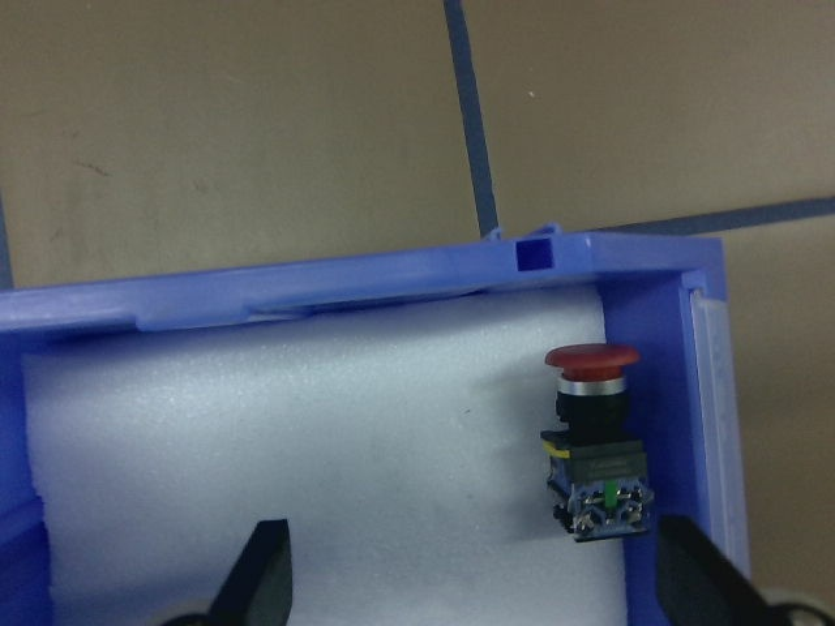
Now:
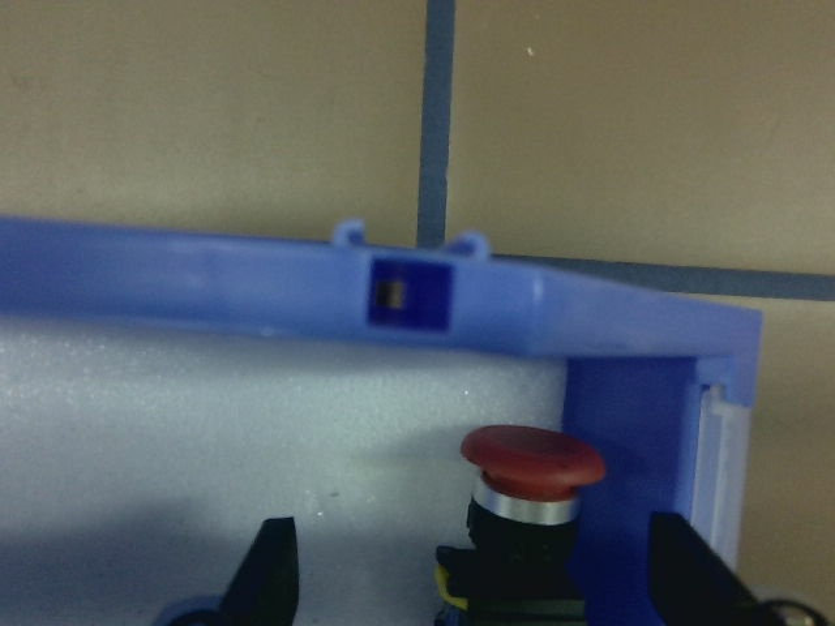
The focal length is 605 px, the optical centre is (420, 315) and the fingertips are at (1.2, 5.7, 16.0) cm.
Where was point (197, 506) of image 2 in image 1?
[383, 434]
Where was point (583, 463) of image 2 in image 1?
[625, 351]
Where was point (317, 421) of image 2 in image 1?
[447, 366]
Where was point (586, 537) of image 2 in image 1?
[634, 404]
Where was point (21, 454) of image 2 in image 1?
[267, 420]
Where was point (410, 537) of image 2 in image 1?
[520, 432]
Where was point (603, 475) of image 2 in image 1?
[638, 357]
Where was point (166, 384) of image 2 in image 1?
[348, 360]
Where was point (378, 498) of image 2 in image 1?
[494, 410]
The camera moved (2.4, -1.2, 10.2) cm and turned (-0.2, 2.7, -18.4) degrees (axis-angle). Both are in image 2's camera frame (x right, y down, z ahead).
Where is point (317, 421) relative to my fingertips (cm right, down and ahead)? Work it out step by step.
Match in image 1: (447, 366)
Lens distortion: small
Corrected for the turn = (447, 366) rotated by (0.2, -2.7, 18.4) degrees = (402, 365)
Parallax in x = 402 - 317 = 85 px
Pixels from centre = 402 - 420 = -18 px
Depth = (focal length * move right - pixels from centre * move ahead) / parallax = (605 * 2.4 - (-18) * 10.2) / 85 = (1452 - (-183.6)) / 85 = 1635.6 / 85 = 19.2 cm
Right of the camera = (x - centre x) * depth / focal length = (317 - 420) * 19.2 / 605 = -3.3 cm
Down from the camera = (y - centre y) * depth / focal length = (421 - 315) * 19.2 / 605 = 3.4 cm
From the fingertips = (right, down, depth) - fingertips = (-3.3, 3.4, 19.2) - (1.2, 5.7, 16.0) = (-4.5, -2.3, 3.2) cm
Between the fingers? no
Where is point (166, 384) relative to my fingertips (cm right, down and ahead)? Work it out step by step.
Match in image 1: (348, 360)
Lens distortion: small
Corrected for the turn = (348, 360) rotated by (0.2, -2.7, 18.4) degrees = (309, 328)
Parallax in x = 309 - 166 = 143 px
Pixels from centre = 309 - 420 = -111 px
Depth = (focal length * move right - pixels from centre * move ahead) / parallax = (605 * 2.4 - (-111) * 10.2) / 143 = (1452 - (-1132.2)) / 143 = 2584.2 / 143 = 18.1 cm
Right of the camera = (x - centre x) * depth / focal length = (166 - 420) * 18.1 / 605 = -7.6 cm
Down from the camera = (y - centre y) * depth / focal length = (384 - 315) * 18.1 / 605 = 2.1 cm
From the fingertips = (right, down, depth) - fingertips = (-7.6, 2.1, 18.1) - (1.2, 5.7, 16.0) = (-8.8, -3.6, 2.1) cm
Between the fingers? no
